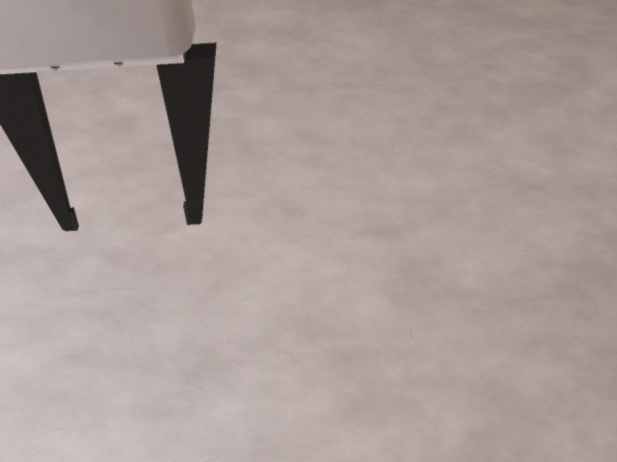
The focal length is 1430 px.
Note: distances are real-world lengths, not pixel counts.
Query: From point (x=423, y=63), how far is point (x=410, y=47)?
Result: 0.04 m
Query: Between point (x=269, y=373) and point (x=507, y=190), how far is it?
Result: 0.36 m
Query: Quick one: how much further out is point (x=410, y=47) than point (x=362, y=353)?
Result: 0.52 m
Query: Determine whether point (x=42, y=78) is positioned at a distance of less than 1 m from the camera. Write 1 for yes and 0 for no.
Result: 0
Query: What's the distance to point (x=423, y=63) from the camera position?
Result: 1.56 m
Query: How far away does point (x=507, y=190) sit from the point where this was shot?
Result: 1.31 m
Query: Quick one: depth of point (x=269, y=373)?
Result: 1.05 m
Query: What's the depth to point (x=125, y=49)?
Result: 0.73 m
